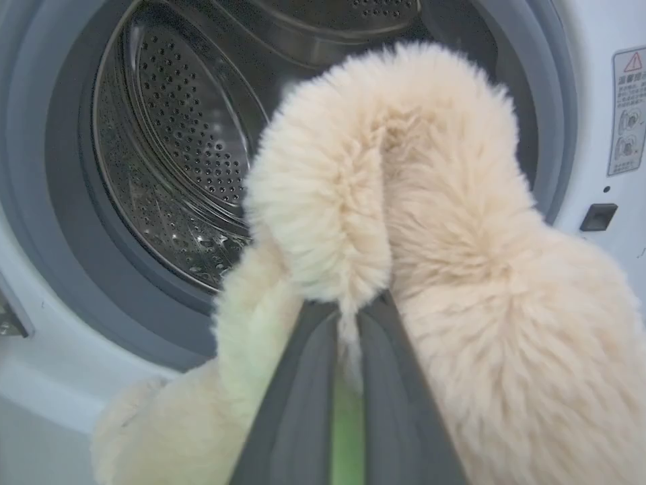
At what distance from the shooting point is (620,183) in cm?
21.0

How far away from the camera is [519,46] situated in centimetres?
15.7

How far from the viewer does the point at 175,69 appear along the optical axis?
0.495m

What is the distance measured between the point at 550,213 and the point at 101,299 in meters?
0.310

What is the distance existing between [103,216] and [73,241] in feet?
0.154

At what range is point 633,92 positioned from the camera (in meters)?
0.174

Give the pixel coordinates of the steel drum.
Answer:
(182, 155)

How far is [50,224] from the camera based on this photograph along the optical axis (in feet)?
0.644

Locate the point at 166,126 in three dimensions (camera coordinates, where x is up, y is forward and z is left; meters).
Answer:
(0.183, 0.537, 0.247)

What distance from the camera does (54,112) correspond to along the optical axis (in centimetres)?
17.3

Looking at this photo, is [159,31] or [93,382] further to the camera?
[159,31]

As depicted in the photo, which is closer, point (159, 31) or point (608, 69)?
point (608, 69)

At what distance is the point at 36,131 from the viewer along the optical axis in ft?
0.549

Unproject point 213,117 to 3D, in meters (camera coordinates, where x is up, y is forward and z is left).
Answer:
(0.197, 0.531, 0.172)

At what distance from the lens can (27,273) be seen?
0.216 metres

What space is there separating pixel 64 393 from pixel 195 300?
4.50 inches

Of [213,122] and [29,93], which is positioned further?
[213,122]
